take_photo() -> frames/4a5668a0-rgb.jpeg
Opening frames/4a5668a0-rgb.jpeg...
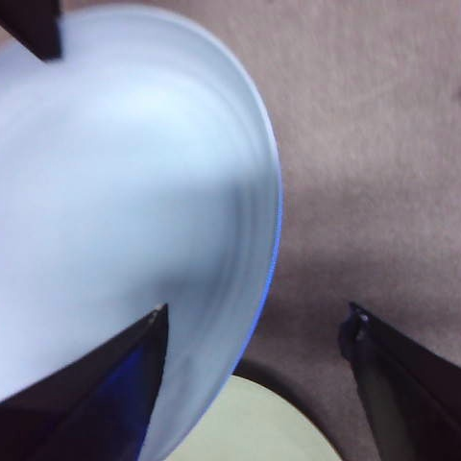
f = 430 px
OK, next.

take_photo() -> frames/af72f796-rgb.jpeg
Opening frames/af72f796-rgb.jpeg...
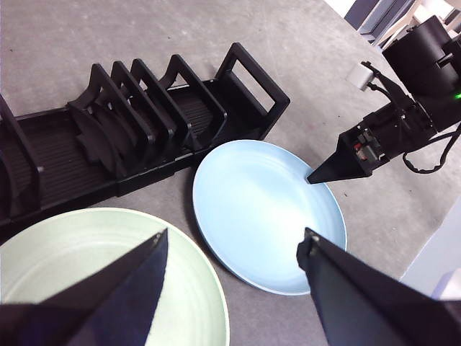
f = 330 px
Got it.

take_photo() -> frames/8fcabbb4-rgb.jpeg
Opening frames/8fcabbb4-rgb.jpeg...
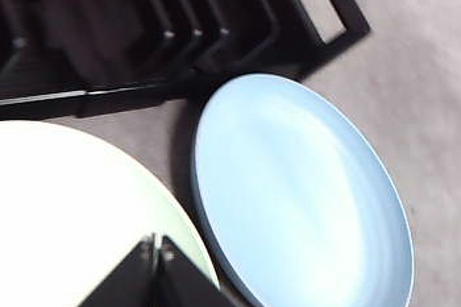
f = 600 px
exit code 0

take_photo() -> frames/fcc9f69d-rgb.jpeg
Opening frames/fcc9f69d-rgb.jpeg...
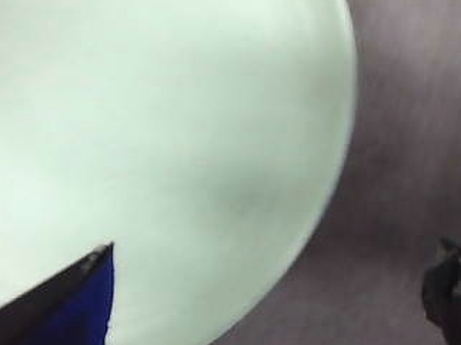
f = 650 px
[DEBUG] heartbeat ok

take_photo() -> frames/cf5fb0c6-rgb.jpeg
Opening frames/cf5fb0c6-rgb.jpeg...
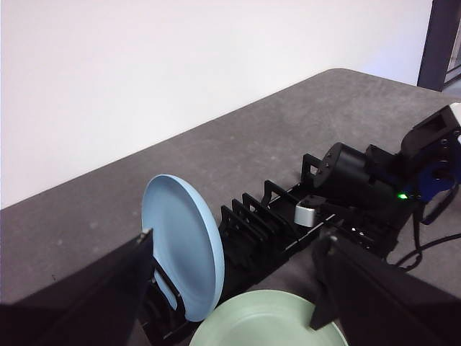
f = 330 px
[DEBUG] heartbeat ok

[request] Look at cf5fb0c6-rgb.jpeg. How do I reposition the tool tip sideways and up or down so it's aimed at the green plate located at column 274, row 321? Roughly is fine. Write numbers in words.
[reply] Five centimetres right, twenty-eight centimetres down
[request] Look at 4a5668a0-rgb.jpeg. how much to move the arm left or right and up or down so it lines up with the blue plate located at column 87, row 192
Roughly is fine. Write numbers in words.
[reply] Nine centimetres left, one centimetre up
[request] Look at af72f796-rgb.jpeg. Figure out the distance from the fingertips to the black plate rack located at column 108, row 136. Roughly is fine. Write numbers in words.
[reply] Twenty-seven centimetres
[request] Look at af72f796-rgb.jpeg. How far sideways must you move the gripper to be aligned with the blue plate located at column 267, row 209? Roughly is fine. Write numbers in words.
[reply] Four centimetres right
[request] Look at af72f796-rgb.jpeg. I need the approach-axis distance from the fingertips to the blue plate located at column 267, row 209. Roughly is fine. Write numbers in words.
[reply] Twenty-six centimetres
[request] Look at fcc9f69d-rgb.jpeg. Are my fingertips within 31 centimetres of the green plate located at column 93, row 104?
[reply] Yes
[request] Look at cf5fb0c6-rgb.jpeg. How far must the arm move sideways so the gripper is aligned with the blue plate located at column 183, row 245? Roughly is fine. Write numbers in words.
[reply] Eight centimetres left
